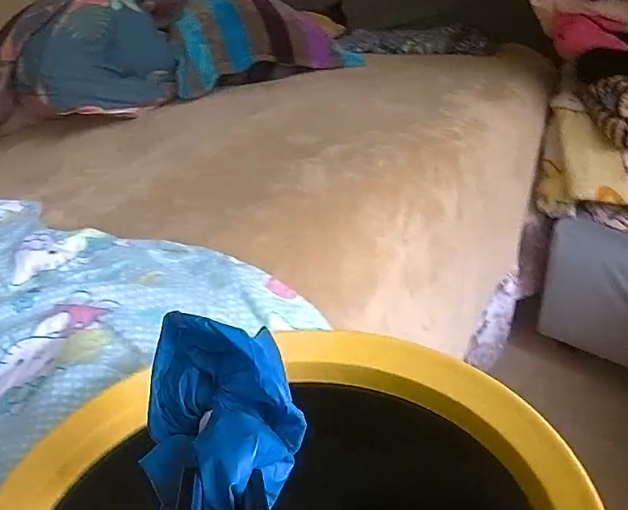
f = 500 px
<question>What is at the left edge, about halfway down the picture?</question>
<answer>It is a light blue blanket or cloth with a cartoon print.</answer>
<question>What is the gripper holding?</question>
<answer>The gripper is holding a crumpled blue item that looks like thin plastic.</answer>
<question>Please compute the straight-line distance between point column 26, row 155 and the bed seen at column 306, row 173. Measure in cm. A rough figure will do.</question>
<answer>85 cm.</answer>
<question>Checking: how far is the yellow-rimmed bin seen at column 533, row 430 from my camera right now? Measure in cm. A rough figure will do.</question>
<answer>18 cm.</answer>
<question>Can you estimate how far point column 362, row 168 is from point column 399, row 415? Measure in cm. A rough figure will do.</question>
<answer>34 cm.</answer>
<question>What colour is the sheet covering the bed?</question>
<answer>The sheet covering the bed is tan.</answer>
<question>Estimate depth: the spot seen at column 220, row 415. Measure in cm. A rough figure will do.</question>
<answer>12 cm.</answer>
